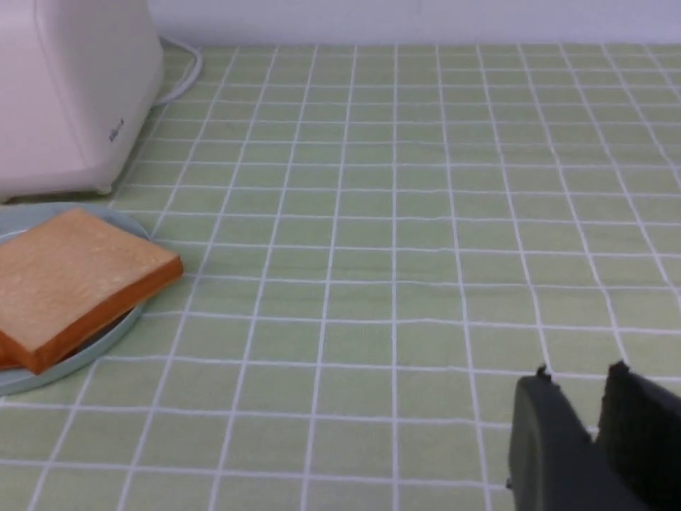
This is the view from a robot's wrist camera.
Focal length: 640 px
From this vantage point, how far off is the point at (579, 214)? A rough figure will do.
51 cm.
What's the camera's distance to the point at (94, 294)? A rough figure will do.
40 cm.
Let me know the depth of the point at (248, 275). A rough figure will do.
47 cm.
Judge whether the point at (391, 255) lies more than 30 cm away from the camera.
Yes.
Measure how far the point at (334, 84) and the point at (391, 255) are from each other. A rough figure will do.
29 cm.
